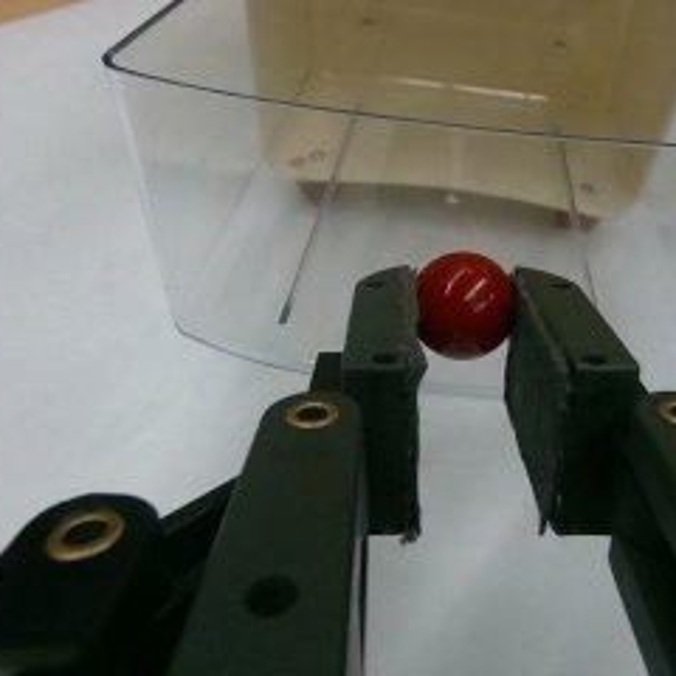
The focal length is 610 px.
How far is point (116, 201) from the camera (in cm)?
21.8
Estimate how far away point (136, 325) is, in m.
0.180
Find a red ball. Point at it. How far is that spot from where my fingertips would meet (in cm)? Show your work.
Where the fingertips would meet: at (446, 311), depth ≈ 10.8 cm
Red ball: at (463, 283), depth ≈ 10.3 cm
Forward = object depth − fingertip depth = 10.3 − 10.8 = -0.5 cm
Right of the fingertips ≈ 0.3 cm
Down from the fingertips ≈ -0.5 cm
Total distance = √(forward² + right² + down²) = √((-0.5)² + 0.3² + (-0.5)²) = 0.8 cm
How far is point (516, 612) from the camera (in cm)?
13.4
